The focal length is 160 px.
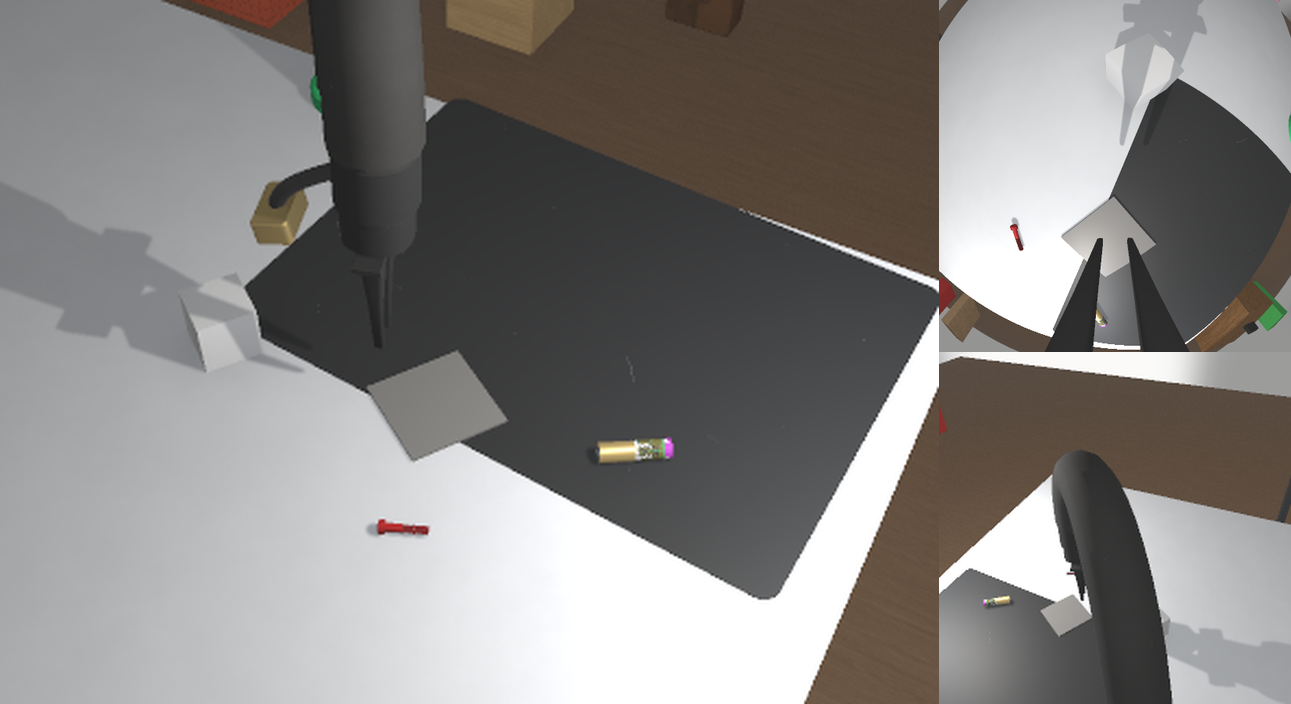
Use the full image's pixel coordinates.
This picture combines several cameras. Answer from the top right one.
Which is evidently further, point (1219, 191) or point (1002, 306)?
point (1002, 306)

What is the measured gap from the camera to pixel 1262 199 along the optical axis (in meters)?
0.218

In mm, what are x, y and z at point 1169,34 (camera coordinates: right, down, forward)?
(84, -219, 171)

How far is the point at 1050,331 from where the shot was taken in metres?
0.256

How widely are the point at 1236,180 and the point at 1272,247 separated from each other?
92.42 inches

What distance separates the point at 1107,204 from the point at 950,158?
0.982 ft

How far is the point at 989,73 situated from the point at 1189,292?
537 mm

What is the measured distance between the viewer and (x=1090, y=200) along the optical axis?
20.5cm

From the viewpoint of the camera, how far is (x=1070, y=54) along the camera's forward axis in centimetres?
17.4

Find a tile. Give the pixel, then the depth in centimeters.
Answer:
(1113, 234), 21.0 centimeters

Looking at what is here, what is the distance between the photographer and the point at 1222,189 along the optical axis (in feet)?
0.688

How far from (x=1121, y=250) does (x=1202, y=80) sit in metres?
0.275

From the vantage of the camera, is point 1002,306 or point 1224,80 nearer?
point 1224,80

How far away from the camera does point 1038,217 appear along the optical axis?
207 millimetres

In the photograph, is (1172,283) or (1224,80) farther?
(1172,283)

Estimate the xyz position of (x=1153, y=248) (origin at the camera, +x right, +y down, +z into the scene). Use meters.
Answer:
(0.058, 0.108, 0.219)

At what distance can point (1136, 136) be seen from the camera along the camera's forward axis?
19.4 centimetres

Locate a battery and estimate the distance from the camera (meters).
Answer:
(1100, 318), 0.225 meters

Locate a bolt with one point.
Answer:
(1017, 236)

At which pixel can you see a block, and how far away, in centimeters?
(1141, 69), 12.9 centimeters

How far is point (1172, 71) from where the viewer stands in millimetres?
130
